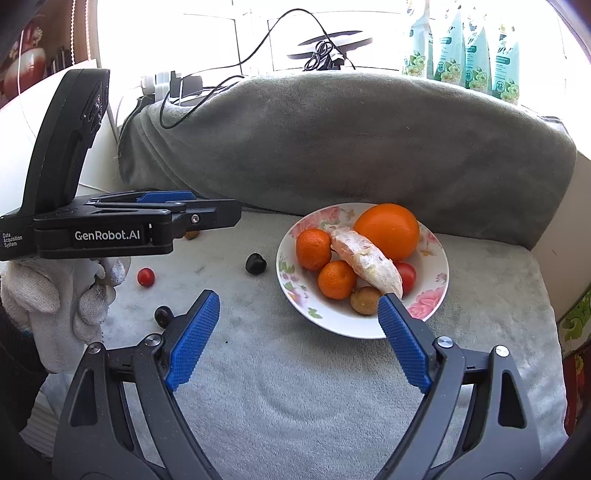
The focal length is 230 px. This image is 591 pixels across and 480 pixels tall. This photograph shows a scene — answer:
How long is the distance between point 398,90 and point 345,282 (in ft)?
0.65

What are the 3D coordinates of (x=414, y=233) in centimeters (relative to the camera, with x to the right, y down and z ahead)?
(11.7, 0.0, 20.4)

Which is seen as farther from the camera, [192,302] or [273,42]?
[273,42]

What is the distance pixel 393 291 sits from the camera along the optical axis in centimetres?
18.0

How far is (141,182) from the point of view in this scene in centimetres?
40.1

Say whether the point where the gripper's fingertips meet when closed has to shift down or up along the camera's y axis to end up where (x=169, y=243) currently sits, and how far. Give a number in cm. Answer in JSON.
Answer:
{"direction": "up", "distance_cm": 3.2}

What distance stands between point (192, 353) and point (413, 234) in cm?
20.7

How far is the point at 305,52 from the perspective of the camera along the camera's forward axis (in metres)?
0.38

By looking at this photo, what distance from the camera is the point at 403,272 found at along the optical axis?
19.5cm

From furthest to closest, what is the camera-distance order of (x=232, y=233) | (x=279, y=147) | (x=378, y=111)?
(x=232, y=233), (x=279, y=147), (x=378, y=111)

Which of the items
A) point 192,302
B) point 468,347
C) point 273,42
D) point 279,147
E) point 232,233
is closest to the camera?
point 468,347

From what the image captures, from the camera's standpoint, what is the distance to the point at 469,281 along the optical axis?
20.3 centimetres

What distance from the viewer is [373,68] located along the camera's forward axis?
70.7 cm

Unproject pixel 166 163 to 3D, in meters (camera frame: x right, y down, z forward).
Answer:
(-0.231, -0.125, 0.341)

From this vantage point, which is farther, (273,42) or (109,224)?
(273,42)

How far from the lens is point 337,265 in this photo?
0.673 ft

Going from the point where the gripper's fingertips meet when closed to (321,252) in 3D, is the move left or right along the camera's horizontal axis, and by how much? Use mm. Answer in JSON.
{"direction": "right", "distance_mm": 22}

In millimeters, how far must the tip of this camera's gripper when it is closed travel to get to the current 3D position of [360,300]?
81

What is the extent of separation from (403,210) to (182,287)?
0.867ft

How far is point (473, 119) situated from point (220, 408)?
36.3 centimetres

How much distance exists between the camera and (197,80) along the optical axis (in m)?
0.33

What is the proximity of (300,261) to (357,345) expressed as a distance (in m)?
0.10

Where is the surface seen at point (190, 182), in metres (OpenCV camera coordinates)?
(-0.186, -0.089, 0.359)

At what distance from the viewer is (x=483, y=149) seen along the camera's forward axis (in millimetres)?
175

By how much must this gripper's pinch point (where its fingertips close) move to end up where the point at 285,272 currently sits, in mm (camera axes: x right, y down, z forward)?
(-12, 1, 85)

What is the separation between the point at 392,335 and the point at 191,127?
31.7cm

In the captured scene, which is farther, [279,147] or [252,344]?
[279,147]
